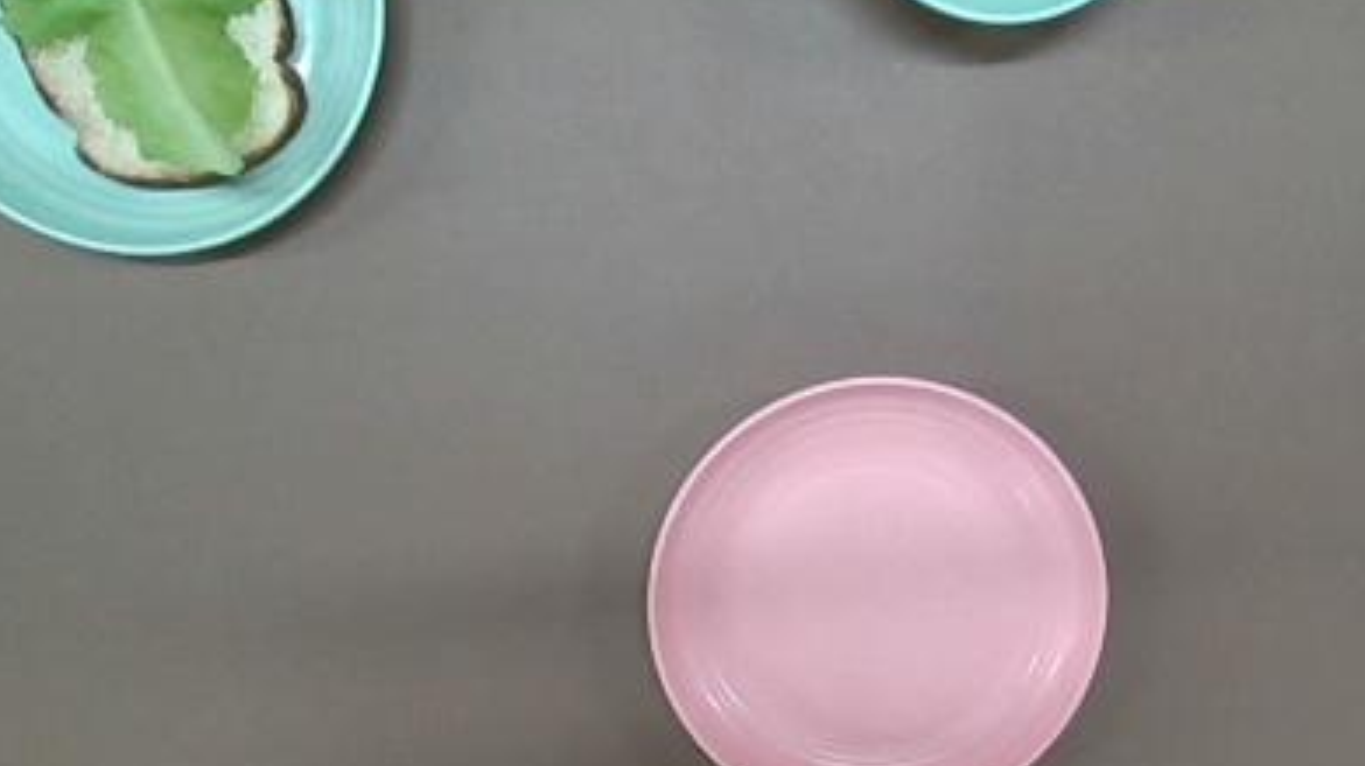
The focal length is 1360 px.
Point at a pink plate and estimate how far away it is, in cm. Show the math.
Location: (880, 575)
Opposite edges: (649, 601), (1104, 601)
Size in pixels = 1104 - 649 = 455 px
True size ~ 19.6 cm
Distance from the camera = focal length * true size / size in pixels = 1360 * 19.6 / 455 = 58.6 cm
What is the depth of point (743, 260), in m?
0.573
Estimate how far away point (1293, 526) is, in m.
0.610
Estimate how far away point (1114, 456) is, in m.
0.599
